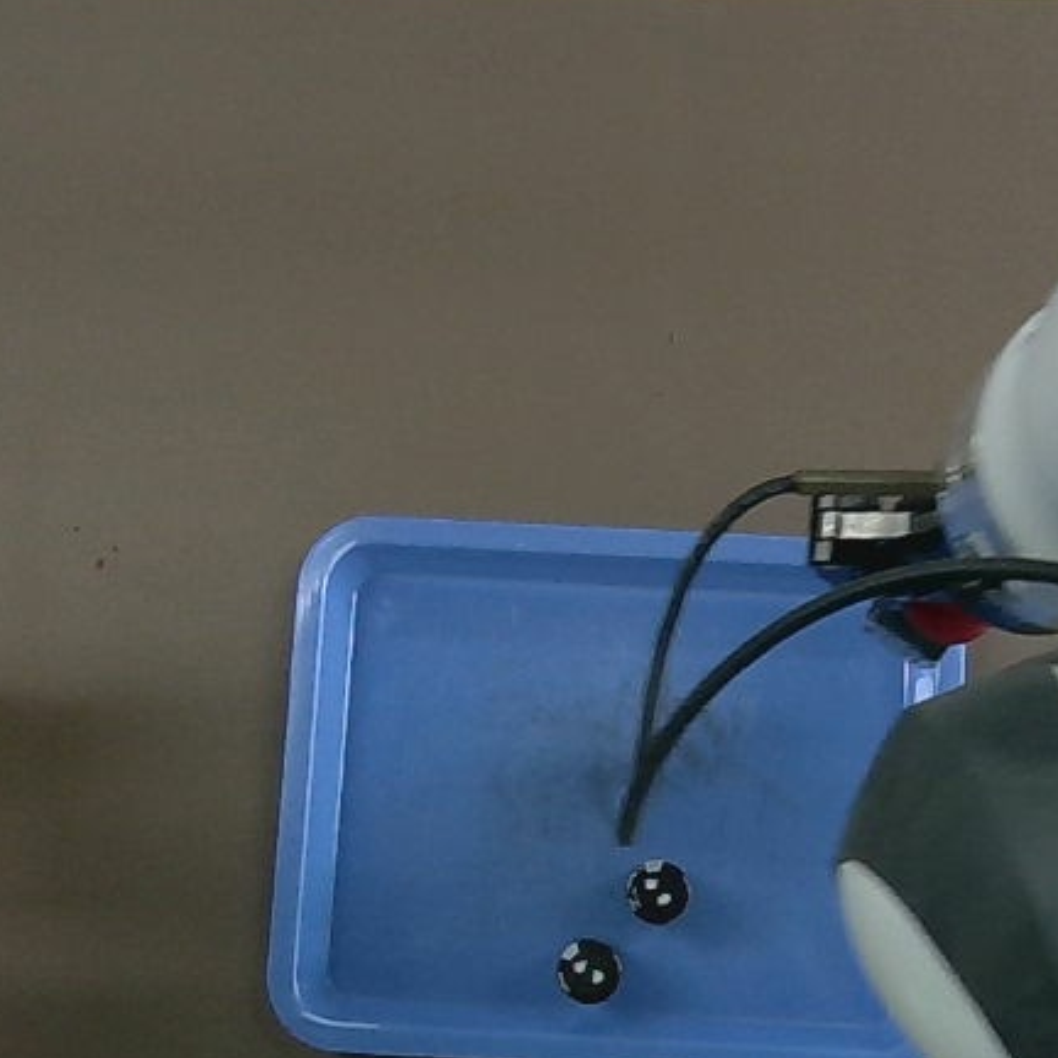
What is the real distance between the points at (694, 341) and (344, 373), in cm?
18.4
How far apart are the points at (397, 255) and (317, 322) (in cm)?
5.5
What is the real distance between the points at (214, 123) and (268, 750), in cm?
33.6
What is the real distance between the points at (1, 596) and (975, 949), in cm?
66.7
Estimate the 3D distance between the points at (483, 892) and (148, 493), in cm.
27.2
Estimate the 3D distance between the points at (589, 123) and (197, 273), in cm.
22.2
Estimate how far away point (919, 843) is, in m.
0.344
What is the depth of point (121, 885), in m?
0.848
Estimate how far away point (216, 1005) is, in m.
0.840
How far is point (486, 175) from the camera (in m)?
0.889
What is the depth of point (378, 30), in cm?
89.0
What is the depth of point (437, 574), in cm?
85.6
